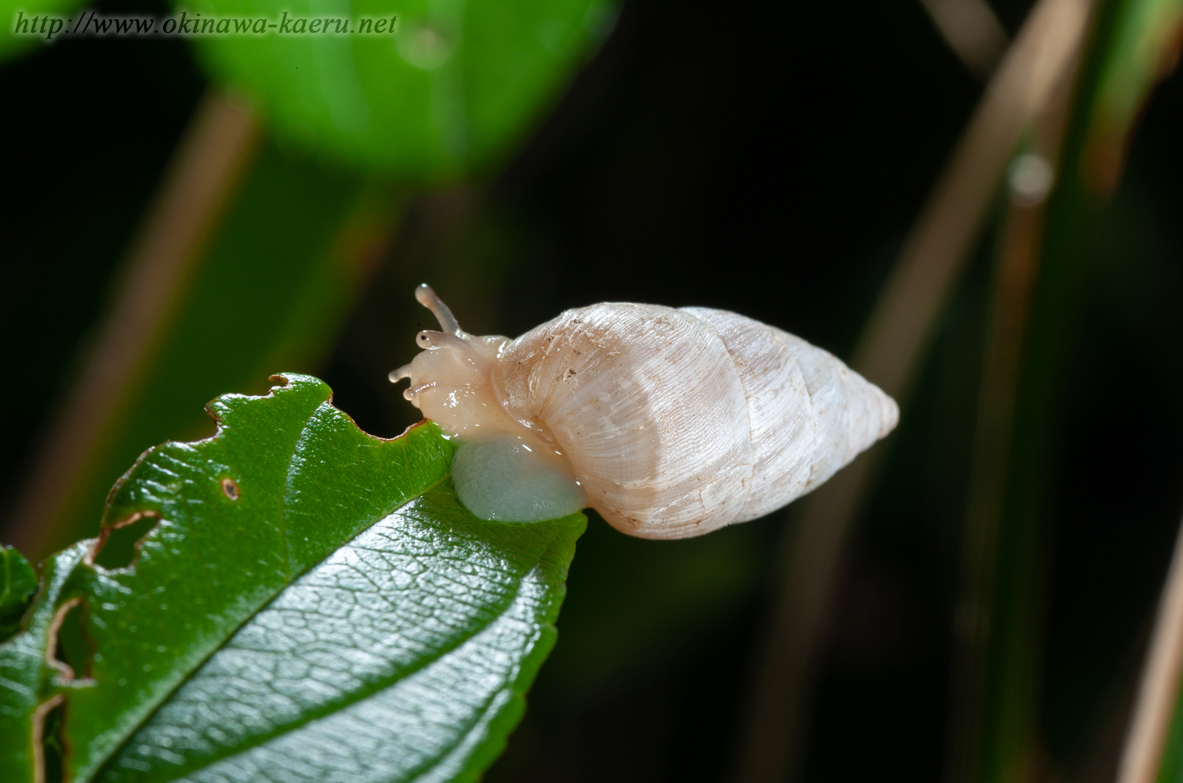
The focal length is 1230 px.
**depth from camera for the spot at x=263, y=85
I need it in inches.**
3 inches

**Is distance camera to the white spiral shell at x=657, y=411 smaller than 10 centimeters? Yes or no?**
yes

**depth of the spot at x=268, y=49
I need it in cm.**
8 centimeters

